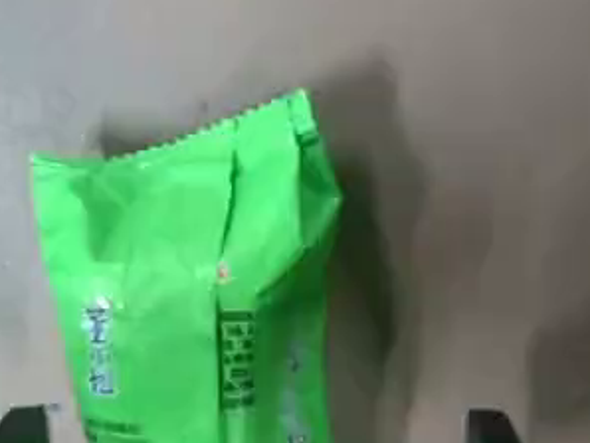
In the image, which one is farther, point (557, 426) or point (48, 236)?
point (557, 426)

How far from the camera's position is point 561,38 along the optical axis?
14.0 cm

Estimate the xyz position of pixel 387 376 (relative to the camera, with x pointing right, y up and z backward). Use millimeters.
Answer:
(20, -33, -167)

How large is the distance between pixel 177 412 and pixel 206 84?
2.51 inches

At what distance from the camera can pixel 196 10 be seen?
149mm

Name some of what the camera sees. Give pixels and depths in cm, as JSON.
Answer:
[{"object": "green snack", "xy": [195, 329], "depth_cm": 12.7}]

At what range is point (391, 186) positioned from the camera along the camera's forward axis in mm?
154

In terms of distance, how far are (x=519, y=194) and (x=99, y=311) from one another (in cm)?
8.2

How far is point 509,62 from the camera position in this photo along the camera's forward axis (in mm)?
143

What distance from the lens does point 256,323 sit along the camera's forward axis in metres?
0.129

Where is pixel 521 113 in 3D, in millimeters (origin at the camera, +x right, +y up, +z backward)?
(44, 21, -146)

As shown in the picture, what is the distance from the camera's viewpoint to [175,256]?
5.10 inches

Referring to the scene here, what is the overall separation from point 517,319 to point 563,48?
5.6 cm

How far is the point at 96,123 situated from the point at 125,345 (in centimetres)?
5.2

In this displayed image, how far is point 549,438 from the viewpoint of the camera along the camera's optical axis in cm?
16.6

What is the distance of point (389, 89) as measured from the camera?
148 mm

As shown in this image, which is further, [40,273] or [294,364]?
[40,273]
